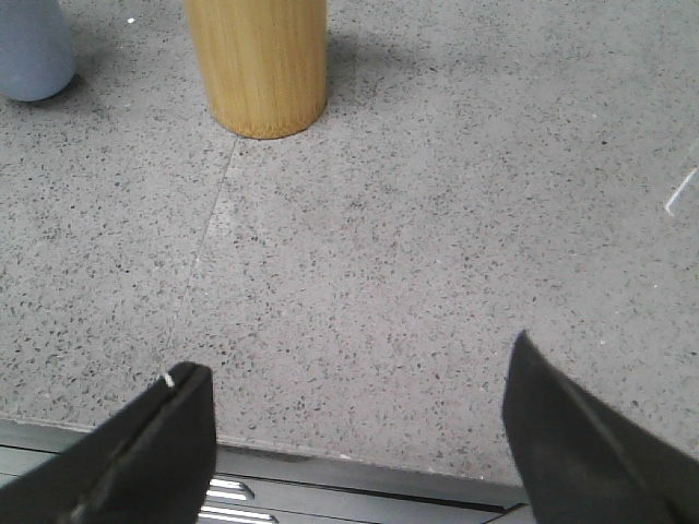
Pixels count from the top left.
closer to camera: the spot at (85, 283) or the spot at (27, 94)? the spot at (85, 283)
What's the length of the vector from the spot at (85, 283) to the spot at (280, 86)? 154 mm
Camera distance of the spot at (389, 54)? 398 mm
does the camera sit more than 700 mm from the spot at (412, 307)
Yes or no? no
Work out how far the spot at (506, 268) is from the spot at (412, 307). 59 mm
